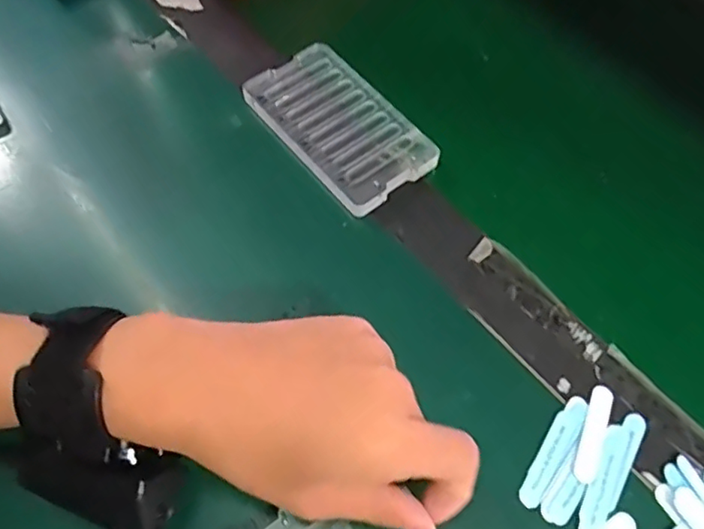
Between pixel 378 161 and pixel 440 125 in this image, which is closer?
pixel 378 161

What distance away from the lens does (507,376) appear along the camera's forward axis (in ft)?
1.043

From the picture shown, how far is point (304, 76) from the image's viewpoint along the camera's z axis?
39.6cm

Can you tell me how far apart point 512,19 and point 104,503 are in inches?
20.56

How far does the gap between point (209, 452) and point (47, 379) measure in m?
0.068

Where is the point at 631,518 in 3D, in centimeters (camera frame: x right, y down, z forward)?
(13.3, 12.1, 28.5)

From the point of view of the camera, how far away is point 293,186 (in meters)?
0.378

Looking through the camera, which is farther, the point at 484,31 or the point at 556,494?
the point at 484,31

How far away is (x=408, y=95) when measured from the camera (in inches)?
22.30

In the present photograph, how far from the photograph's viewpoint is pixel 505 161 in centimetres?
65.6

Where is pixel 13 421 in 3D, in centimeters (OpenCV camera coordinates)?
(-14.9, 6.9, 26.3)

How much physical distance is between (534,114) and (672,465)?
419mm

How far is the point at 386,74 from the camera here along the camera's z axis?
541 millimetres

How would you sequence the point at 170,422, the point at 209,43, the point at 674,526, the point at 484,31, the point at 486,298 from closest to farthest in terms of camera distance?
the point at 170,422
the point at 674,526
the point at 486,298
the point at 209,43
the point at 484,31

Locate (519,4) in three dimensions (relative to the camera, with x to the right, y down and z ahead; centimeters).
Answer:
(15.7, -24.3, 56.1)

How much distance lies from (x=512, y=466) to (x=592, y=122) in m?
0.458

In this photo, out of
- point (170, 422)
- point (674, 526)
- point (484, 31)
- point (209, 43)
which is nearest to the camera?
point (170, 422)

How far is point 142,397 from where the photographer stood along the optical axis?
0.229 meters

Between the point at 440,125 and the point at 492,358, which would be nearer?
the point at 492,358

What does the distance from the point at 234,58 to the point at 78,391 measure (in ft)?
0.863

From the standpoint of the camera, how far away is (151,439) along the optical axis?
0.235 meters

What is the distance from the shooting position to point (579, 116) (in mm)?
633

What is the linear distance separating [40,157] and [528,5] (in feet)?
1.455
